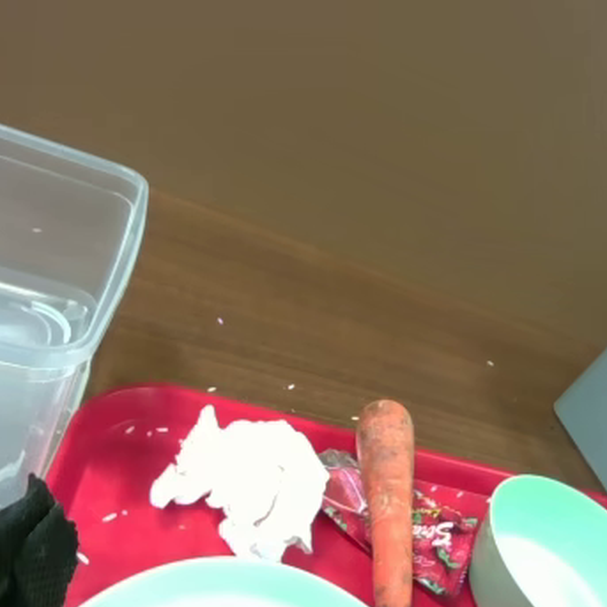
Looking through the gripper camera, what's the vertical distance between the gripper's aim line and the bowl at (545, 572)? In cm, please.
22.4 cm down

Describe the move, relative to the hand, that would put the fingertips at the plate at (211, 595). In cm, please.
5.8 cm left, 14.2 cm down, 9.7 cm forward

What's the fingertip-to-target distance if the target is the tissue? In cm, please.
20.2 cm

